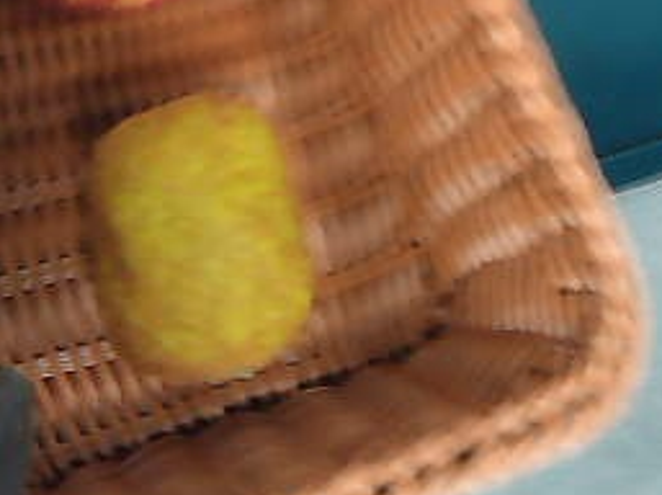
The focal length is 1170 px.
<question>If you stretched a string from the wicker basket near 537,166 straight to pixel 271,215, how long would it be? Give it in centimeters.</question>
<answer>About 6.9 centimeters.</answer>
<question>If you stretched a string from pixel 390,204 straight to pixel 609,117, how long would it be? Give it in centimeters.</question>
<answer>About 8.2 centimeters.</answer>
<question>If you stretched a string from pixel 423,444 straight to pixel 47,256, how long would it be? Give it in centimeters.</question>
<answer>About 11.5 centimeters.</answer>
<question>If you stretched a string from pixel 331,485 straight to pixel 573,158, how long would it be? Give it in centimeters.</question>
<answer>About 10.0 centimeters.</answer>
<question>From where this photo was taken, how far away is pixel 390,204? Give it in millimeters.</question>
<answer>It's 336 millimeters away.</answer>
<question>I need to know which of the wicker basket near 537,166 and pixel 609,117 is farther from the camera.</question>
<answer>I think pixel 609,117.</answer>
